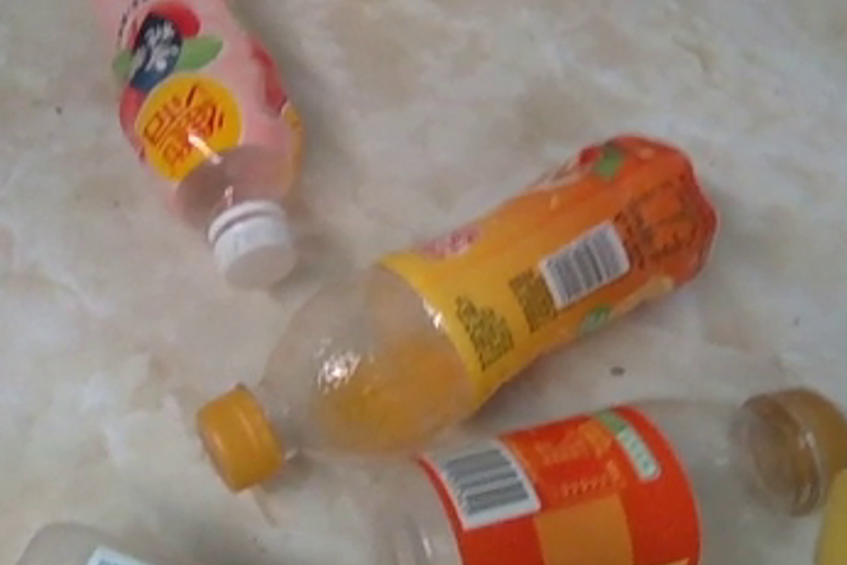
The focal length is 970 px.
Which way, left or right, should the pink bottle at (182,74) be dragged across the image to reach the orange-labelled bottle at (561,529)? right
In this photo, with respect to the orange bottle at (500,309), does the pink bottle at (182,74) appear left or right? left
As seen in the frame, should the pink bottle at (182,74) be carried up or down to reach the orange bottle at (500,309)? down
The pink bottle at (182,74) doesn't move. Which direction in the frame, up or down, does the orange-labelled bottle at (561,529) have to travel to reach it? up
